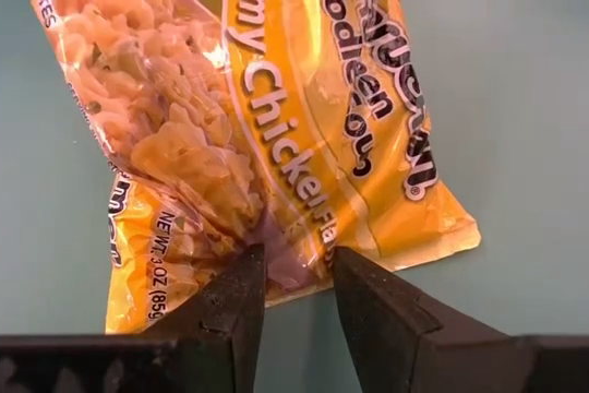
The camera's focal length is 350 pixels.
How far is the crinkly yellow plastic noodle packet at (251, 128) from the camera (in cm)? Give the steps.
True size: about 8.2 cm
Opposite edges: (110, 161), (420, 90)
Apparent size = sqrt((420 - 110)^2 + (161 - 90)^2) = 318 px
Distance from the camera = focal length * true size / apparent size = 350 * 8.2 / 318 = 9.0 cm
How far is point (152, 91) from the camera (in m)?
0.081
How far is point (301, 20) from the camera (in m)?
0.086
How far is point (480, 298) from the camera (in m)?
0.101
